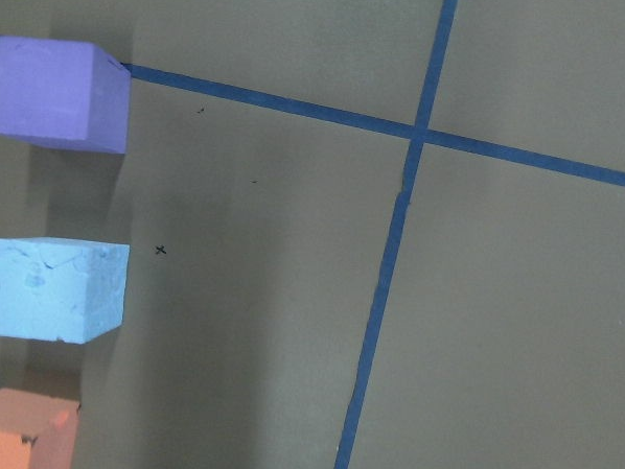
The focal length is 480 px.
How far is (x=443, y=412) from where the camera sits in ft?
1.182

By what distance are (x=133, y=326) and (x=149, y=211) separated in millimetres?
86

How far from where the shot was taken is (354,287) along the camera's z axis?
0.358 m

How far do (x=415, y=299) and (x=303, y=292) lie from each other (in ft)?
0.273

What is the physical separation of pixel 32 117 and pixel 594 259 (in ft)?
1.297

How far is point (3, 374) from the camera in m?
0.363

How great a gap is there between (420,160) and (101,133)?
0.725 ft

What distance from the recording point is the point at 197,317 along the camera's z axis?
36.0 cm

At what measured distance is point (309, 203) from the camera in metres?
0.356

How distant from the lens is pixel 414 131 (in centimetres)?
35.4

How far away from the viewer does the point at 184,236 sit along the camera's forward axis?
0.358 m

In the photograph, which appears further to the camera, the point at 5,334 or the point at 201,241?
the point at 201,241

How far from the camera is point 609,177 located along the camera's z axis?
1.162 feet

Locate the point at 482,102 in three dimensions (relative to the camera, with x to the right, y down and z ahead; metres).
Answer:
(0.125, -0.097, 0.354)

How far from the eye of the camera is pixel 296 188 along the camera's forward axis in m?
0.356

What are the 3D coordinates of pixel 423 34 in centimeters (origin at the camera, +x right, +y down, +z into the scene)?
(8.1, -14.6, 35.2)

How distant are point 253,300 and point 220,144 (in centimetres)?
11.8

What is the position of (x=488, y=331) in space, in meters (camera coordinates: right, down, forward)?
(0.131, 0.072, 0.358)

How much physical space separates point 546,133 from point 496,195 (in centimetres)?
5.8

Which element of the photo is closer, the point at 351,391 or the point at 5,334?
the point at 5,334

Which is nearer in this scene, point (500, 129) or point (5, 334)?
point (5, 334)
